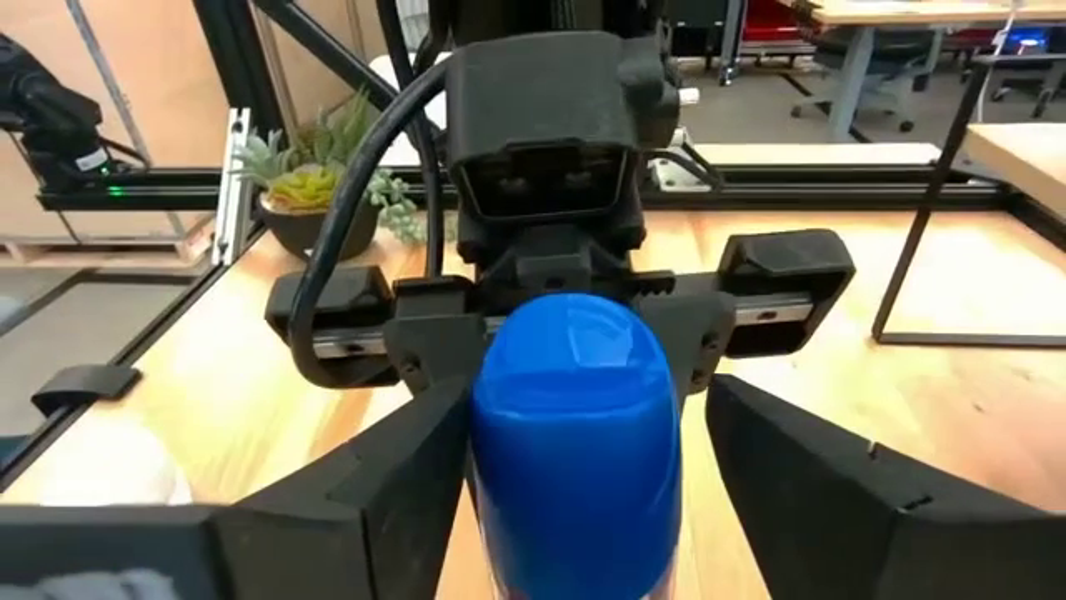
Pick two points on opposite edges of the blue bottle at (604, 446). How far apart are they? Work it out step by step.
Actual span: about 3.6 cm
Endpoints: (473, 446), (678, 446)
Span in the image = 678 - 473 = 205 px
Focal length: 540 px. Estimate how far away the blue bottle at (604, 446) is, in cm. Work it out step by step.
Depth = focal length * actual span / span in the image = 540 * 3.6 / 205 = 9.5 cm
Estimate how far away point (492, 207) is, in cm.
16.3
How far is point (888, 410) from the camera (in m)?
0.317
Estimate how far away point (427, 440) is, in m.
0.077
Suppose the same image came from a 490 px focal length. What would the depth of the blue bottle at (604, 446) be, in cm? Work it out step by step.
Depth = focal length * actual span / span in the image = 490 * 3.6 / 205 = 8.6 cm
